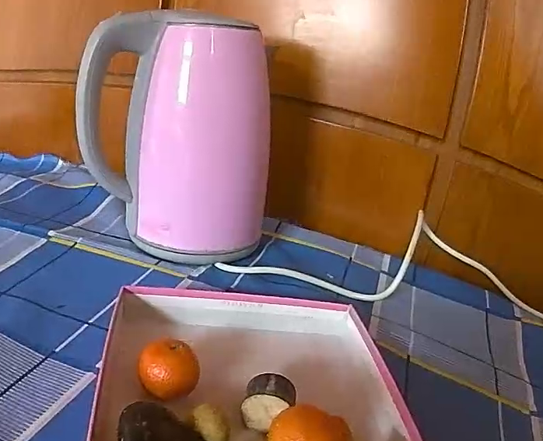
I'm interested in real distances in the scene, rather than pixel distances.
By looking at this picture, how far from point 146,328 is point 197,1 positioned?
453mm

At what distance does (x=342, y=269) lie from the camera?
522 millimetres

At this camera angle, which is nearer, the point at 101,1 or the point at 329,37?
the point at 329,37

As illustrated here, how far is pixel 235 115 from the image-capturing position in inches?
17.34

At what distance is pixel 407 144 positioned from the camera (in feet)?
1.90

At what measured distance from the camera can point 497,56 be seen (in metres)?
0.51

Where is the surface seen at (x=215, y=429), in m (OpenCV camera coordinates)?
(-0.029, 0.114, 0.243)

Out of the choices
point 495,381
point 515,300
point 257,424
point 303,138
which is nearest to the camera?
point 257,424

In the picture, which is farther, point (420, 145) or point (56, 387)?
point (420, 145)

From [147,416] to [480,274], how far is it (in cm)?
47.8

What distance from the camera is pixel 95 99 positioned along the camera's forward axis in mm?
411

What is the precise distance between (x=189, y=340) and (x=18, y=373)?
129 millimetres

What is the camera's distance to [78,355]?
1.017 ft

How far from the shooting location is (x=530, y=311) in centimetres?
51.8

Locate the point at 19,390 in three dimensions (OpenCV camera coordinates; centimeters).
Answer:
(-16.2, 10.6, 26.3)

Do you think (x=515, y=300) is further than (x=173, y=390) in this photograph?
Yes

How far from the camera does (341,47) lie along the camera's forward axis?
1.851 feet

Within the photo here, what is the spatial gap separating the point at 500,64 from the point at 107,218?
1.674ft

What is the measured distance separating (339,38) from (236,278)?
0.33 m

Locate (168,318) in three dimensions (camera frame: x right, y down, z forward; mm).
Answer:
(-80, 76, 362)

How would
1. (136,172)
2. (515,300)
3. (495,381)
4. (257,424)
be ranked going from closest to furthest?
(257,424) < (495,381) < (136,172) < (515,300)

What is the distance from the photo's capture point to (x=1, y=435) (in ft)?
0.73

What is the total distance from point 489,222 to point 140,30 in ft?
1.48
